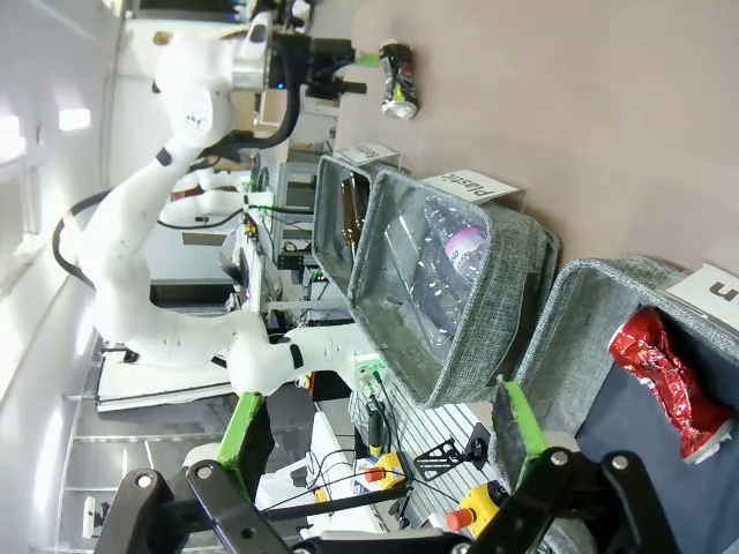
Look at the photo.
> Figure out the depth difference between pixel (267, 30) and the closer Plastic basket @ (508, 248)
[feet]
0.5 feet
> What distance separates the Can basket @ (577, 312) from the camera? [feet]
1.1 feet
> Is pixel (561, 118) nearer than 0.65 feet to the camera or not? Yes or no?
No
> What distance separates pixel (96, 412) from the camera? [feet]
10.8 feet
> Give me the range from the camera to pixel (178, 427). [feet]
11.6 feet
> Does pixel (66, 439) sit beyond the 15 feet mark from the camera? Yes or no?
No
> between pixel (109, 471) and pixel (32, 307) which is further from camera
Pixel (109, 471)
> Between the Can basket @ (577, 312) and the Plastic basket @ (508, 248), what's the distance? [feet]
0.3 feet
